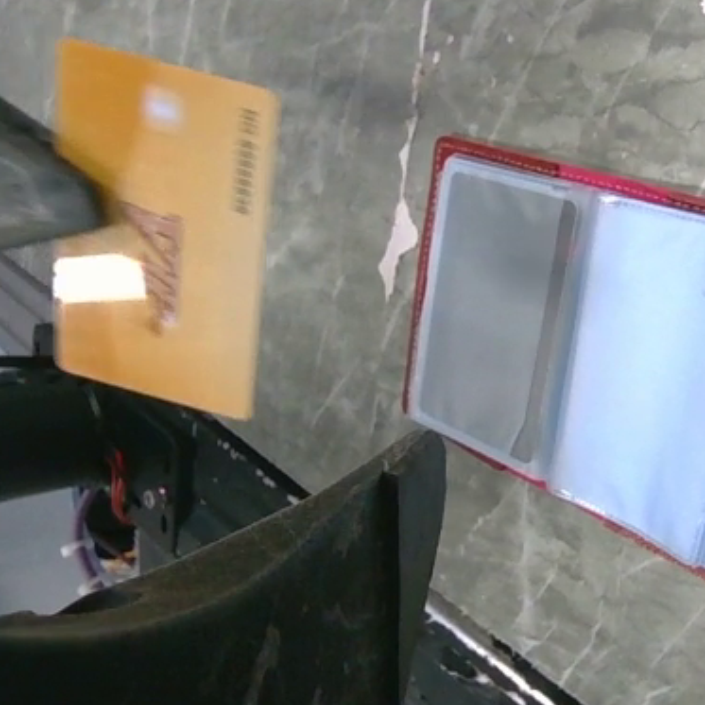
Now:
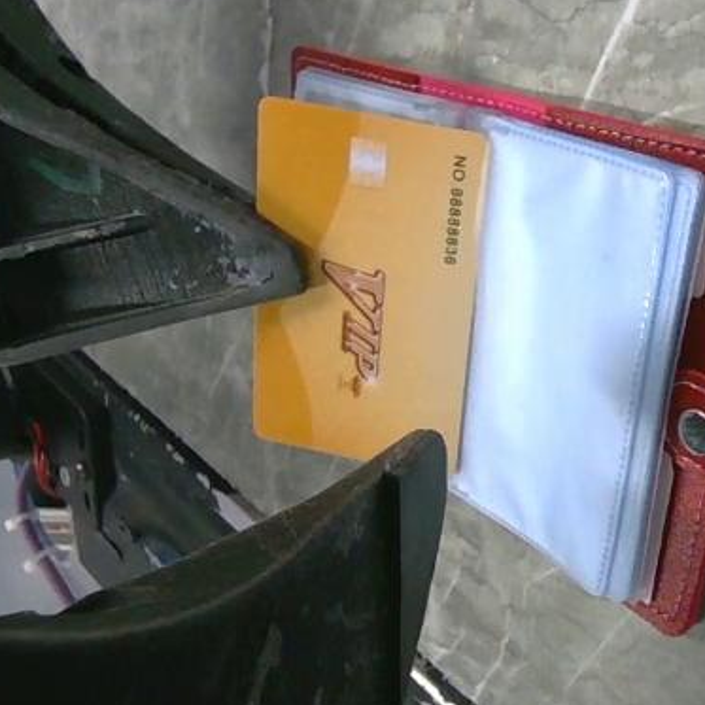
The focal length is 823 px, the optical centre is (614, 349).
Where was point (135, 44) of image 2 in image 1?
[273, 121]
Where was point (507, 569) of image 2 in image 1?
[603, 565]
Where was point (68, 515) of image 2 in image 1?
[135, 539]
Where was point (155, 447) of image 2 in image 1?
[243, 472]
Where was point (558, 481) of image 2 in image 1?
[668, 481]
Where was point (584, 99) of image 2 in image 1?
[701, 187]
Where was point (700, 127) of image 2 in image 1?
out of view
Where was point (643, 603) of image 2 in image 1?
out of view
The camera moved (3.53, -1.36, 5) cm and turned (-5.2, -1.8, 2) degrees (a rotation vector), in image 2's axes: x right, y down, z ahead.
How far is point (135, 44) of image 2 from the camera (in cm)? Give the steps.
In image 1: (273, 121)
Lens distortion: small
With the camera's turn undone = (273, 121) rotated by (5.2, 1.8, -2) degrees = (284, 54)
Shift in x = 284 - 135 = 149 px
Pixels from centre = 284 - 614 = -330 px
Depth = (focal length * move right - pixels from centre * move ahead) / shift = (823 * 3.53 - (-330) * 5) / 149 = (2905.19 - (-1650)) / 149 = 4555.19 / 149 = 30.6 cm
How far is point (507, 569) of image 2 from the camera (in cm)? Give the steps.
In image 1: (603, 565)
Lens distortion: small
With the camera's turn undone = (603, 565) rotated by (5.2, 1.8, -2) degrees = (635, 487)
Shift in x = 635 - 507 = 128 px
Pixels from centre = 635 - 614 = 21 px
Depth = (focal length * move right - pixels from centre * move ahead) / shift = (823 * 3.53 - 21 * 5) / 128 = (2905.19 - 105) / 128 = 2800.19 / 128 = 21.9 cm
